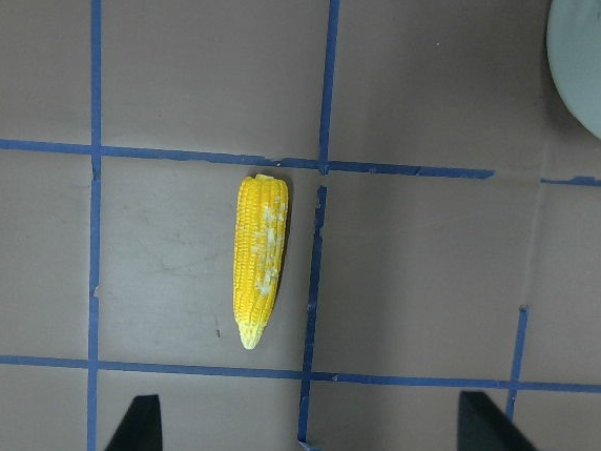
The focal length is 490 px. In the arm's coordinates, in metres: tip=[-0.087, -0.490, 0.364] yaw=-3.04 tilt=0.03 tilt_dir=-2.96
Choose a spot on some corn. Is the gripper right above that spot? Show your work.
Corn: pixel (263, 193)
Where the gripper would land: (272, 251)
Gap right in the picture ~ -0.007 m
Gap up in the picture ~ 0.058 m
Picture right, in the arm's axes = (cos(yaw), sin(yaw)) = (cos(-3.04), sin(-3.04)) = (-0.995, -0.101)
Picture up, in the arm's axes = (-sin(yaw), cos(yaw)) = (0.101, -0.995)
Move = gap right * picture right + gap up * picture up = -0.007 * (-0.995, -0.101) + 0.058 * (0.101, -0.995) = (0.013, -0.057) m
New position = tip + move = (-0.087, -0.490) + (0.013, -0.057) = (-0.074, -0.547) m
Distance to move = sqrt(0.013**2 + (-0.057)**2) = 0.058 m
Lined up (within 0.02 m)? 0.058 >= 0.02, so no
